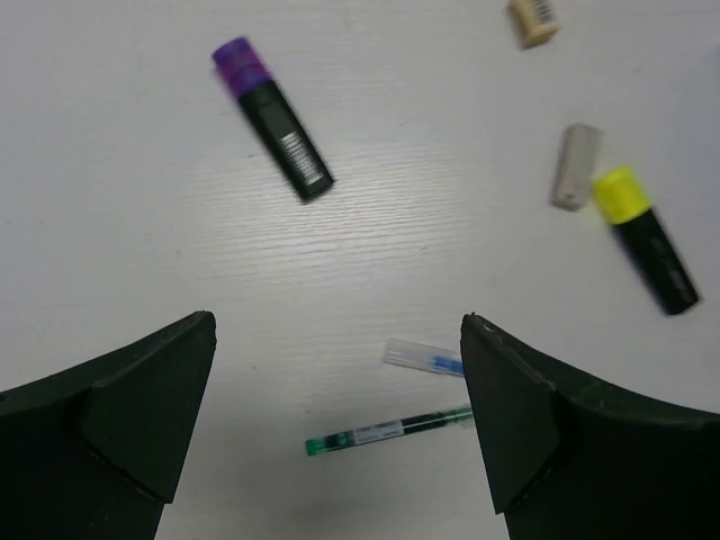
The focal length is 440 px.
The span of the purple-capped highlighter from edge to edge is 2.6 centimetres.
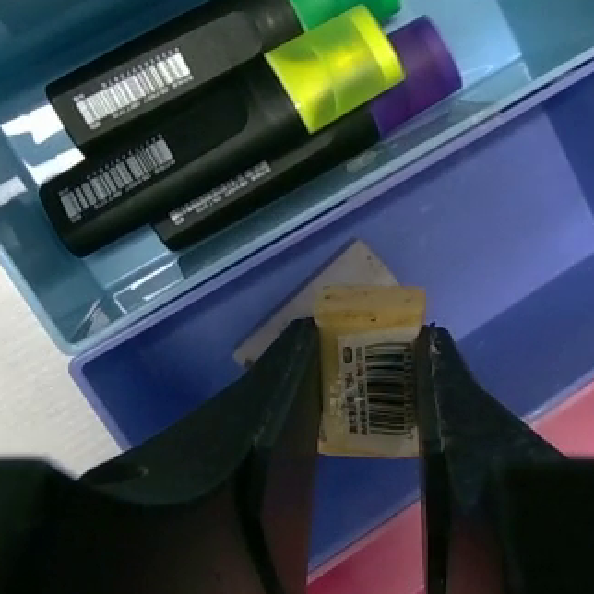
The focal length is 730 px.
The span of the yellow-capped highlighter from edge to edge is 2.5 centimetres.
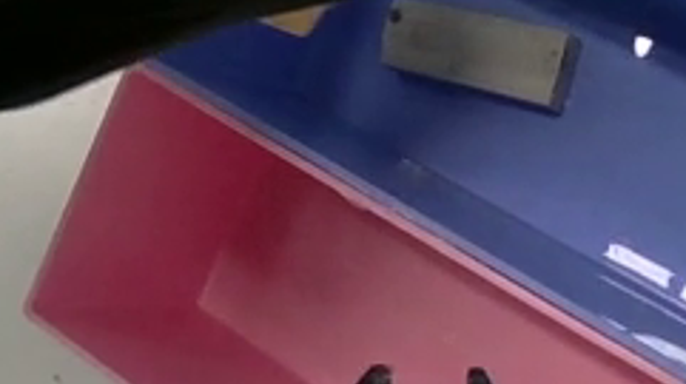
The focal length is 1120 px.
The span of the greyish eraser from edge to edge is 2.1 centimetres.
